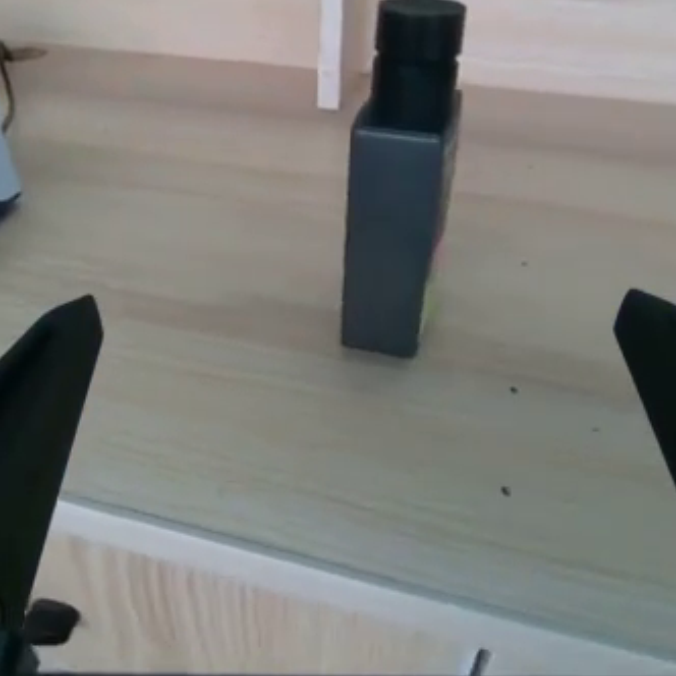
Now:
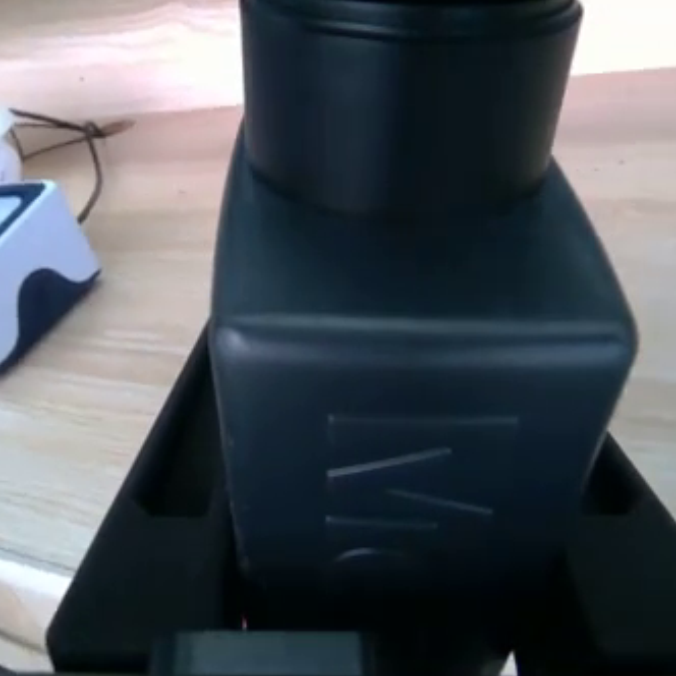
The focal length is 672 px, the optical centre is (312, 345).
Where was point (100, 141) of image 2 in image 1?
[9, 64]
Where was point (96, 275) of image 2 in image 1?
[16, 198]
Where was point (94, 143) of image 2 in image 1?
[5, 65]
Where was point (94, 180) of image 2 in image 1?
[7, 102]
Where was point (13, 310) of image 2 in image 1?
out of view
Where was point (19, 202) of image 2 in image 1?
out of view
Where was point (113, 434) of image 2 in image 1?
hidden
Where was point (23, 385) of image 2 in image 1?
out of view
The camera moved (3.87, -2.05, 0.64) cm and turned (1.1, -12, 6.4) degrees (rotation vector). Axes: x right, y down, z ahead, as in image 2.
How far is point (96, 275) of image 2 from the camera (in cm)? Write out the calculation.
Same point in image 1: (16, 198)
Lens distortion: small
With the camera's turn undone = (16, 198) rotated by (-1.1, 12, -6.4) degrees = (160, 245)
Parallax in x = 160 − 96 = 64 px
Pixels from centre = 160 − 312 = -152 px
Depth = (focal length × move right − pixels from centre × move ahead) ÷ parallax = (672 × 3.87 − (-152) × 0.64) ÷ 64 = (2600.64 − (-97.28)) ÷ 64 = 2697.92 ÷ 64 = 42.2 cm
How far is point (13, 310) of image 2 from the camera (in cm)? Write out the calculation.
Same point in image 1: out of view, so can't triangulate
Depth ≈ 36.5 cm
